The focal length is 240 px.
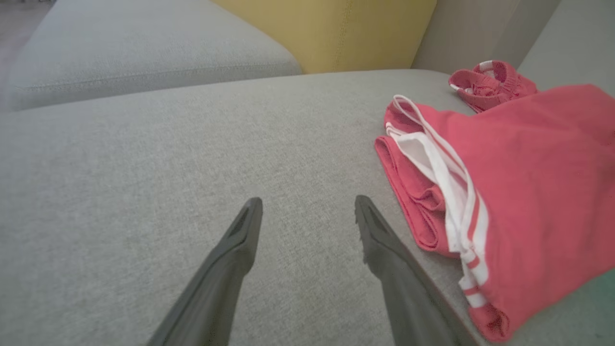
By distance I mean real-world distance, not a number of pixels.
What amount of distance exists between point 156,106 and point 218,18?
0.549m

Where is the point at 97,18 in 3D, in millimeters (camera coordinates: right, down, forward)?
(-492, -388, 515)

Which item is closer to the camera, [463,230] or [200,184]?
[463,230]

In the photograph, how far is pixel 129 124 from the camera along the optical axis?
0.688ft

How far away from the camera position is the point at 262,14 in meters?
0.729

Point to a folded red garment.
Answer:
[533,192]

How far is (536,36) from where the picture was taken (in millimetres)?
587

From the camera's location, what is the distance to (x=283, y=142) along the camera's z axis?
212 millimetres

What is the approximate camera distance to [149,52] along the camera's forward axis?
0.423 metres

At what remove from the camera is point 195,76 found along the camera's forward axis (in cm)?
44.3

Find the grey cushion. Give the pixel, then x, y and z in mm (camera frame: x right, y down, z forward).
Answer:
(158, 158), at (-114, -19, 178)

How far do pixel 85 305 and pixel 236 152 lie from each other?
13.1cm

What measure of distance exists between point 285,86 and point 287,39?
432mm

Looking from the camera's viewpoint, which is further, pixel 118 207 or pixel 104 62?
pixel 104 62

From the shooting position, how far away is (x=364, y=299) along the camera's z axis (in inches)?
5.05

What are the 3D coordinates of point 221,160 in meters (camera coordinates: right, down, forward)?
(-0.068, -0.018, 0.185)

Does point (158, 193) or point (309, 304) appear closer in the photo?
point (309, 304)

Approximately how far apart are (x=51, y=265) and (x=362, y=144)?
0.232 m

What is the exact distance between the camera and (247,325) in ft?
0.363
